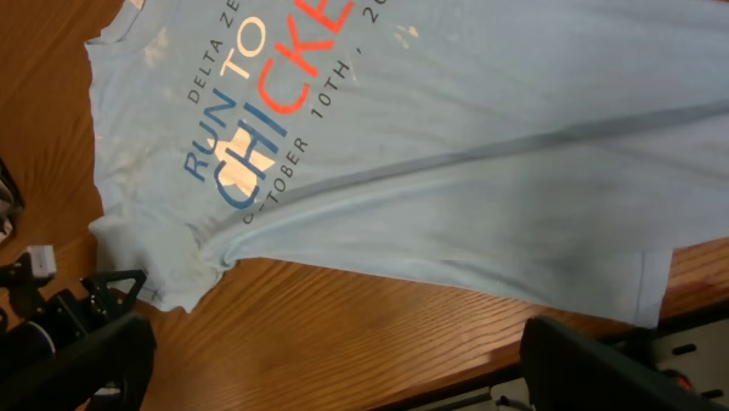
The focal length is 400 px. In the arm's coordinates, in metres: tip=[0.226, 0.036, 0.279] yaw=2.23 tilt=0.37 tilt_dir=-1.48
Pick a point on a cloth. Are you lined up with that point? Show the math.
Cloth: at (446, 129)
Spot straight below the gripper: (437, 161)
Offset right in the image ≈ 0.006 m
Offset up in the image ≈ 0.029 m
Image right, in the arm's axes = (cos(yaw), sin(yaw)) = (cos(2.23), sin(2.23)) = (-0.612, 0.790)
Image up, in the arm's axes = (-sin(yaw), cos(yaw)) = (-0.790, -0.612)
Move = offset right × image right + offset up × image up = 0.006 × (-0.612, 0.790) + 0.029 × (-0.790, -0.612) = (-0.027, -0.013) m
Target = tip + move = (0.226, 0.036) + (-0.027, -0.013) = (0.199, 0.023) m
Distance to move = √((-0.027)² + (-0.013)²) = 0.030 m
Lined up (within 0.02 m)? 0.030 ≥ 0.02, so no
